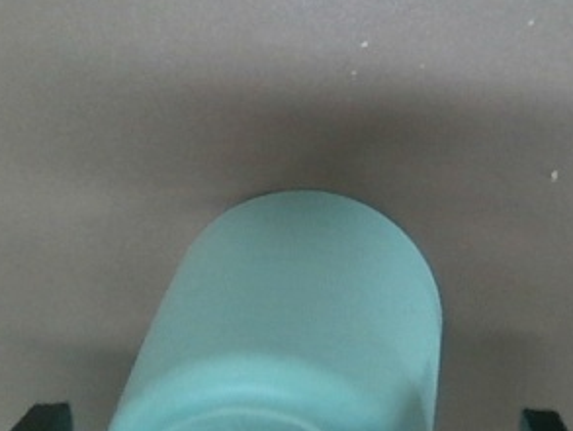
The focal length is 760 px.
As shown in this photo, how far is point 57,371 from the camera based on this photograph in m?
0.220

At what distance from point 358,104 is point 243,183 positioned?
0.036 m

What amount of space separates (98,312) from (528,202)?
11.9 cm

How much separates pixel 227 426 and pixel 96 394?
4.17 inches

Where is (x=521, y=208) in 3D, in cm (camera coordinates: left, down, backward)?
(-6.0, -0.2, -19.1)

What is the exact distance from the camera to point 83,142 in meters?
0.201

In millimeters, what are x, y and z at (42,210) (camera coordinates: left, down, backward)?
(64, -2, -208)

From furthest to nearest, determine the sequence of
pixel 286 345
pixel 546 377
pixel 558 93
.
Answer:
pixel 546 377
pixel 558 93
pixel 286 345

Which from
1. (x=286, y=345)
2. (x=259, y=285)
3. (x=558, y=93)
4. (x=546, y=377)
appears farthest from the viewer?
(x=546, y=377)

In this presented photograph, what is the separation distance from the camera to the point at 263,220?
18.2 cm

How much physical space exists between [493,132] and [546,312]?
51 millimetres

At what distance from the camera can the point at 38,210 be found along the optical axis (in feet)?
0.682

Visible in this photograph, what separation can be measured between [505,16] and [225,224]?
86mm

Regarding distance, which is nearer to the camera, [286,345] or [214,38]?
[286,345]

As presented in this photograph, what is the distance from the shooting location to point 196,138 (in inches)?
7.76

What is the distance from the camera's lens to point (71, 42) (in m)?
0.195

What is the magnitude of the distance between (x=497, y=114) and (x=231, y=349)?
9.6 cm

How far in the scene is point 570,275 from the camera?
7.64 inches

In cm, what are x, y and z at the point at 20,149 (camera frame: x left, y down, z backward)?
(6.9, -1.8, -20.4)

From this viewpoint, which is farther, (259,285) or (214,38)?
(214,38)

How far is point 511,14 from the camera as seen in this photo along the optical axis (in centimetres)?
17.8

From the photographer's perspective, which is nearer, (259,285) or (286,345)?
(286,345)

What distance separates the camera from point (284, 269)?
0.515ft
